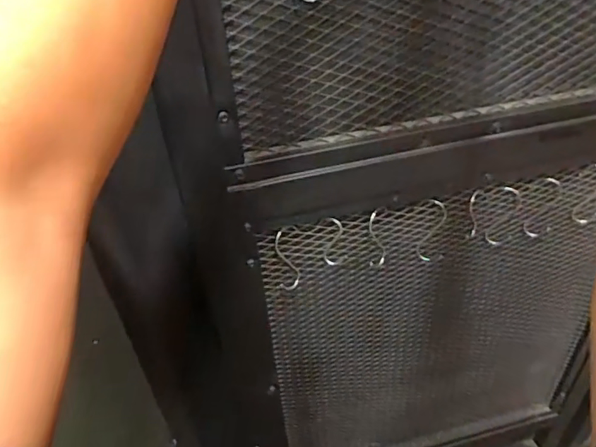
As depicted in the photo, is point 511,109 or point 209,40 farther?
point 511,109

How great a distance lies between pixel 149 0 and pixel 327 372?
3.011 feet

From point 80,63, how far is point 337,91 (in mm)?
467

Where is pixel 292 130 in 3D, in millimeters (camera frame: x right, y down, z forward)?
(-8, -122, 661)

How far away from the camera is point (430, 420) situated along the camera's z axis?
1.30 metres

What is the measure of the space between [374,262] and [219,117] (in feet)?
1.27

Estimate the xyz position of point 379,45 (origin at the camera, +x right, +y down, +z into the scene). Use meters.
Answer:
(0.101, -0.222, 0.627)

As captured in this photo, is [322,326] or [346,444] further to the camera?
[346,444]

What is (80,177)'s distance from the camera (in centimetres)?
23.7

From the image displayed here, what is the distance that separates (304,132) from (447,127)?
0.20 m

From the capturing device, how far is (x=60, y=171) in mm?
227

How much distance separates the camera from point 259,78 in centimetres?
61.3

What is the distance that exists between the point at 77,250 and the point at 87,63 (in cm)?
9.0

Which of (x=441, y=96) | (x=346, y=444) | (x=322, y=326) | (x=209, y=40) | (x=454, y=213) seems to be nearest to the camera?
(x=209, y=40)

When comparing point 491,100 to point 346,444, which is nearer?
point 491,100

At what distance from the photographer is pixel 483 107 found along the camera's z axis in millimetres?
717

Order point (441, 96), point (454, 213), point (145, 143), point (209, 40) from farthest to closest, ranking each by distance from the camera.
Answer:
point (454, 213)
point (441, 96)
point (145, 143)
point (209, 40)

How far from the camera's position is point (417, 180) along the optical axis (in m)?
0.75

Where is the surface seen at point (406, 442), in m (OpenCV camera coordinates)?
(0.285, 0.572, 1.314)

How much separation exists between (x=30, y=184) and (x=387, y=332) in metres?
0.87

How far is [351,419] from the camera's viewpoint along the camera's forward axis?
1.18 m

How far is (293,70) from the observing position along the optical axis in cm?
61.5

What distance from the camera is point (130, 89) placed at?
9.49 inches
